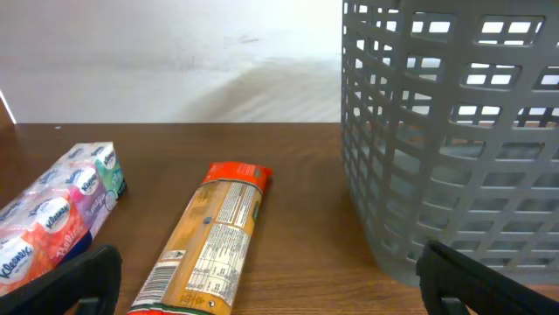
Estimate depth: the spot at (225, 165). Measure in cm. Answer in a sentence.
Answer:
The z-distance from the camera to the spot at (225, 165) is 40.7 centimeters.
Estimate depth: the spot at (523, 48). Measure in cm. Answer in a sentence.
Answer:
The z-distance from the camera to the spot at (523, 48) is 13.7 centimeters.
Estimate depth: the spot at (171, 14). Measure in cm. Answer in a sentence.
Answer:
The z-distance from the camera to the spot at (171, 14) is 52.2 centimeters.
